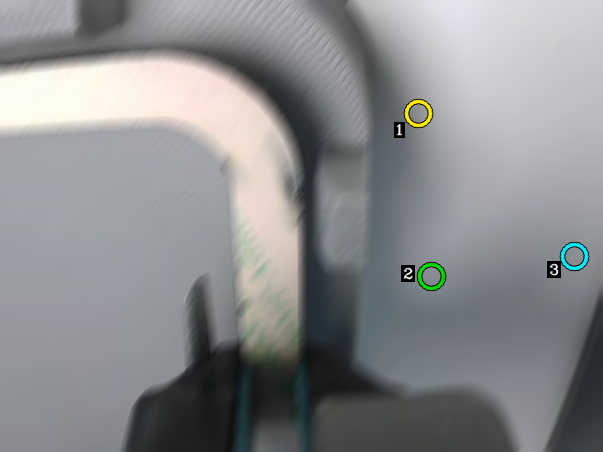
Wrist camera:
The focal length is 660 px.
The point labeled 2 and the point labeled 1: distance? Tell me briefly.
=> Around 49 mm.
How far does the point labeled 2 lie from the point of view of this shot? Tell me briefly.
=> The depth is 183 mm.
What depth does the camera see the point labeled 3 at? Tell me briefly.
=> I'd estimate 175 mm.
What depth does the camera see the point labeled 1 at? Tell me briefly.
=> It's 159 mm away.
